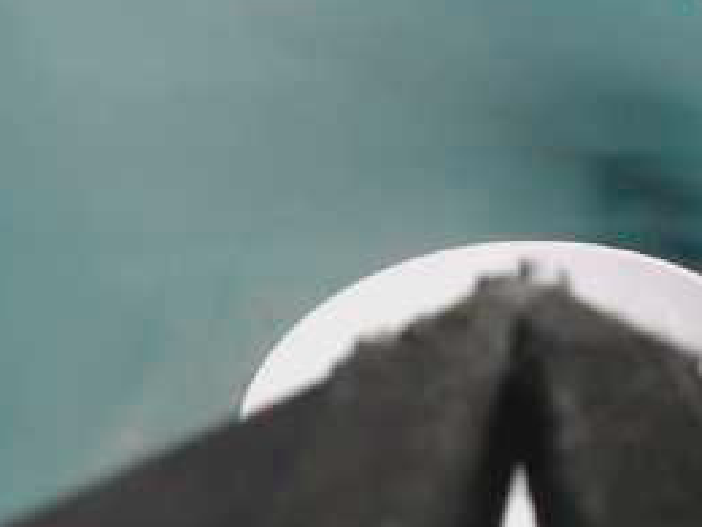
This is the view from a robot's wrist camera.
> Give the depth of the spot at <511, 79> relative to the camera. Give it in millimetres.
646
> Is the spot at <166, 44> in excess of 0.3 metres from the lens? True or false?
true
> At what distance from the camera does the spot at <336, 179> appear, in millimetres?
601
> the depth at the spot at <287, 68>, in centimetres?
65.7
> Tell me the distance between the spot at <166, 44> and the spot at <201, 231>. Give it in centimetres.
12.0
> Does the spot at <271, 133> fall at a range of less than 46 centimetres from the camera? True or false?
false
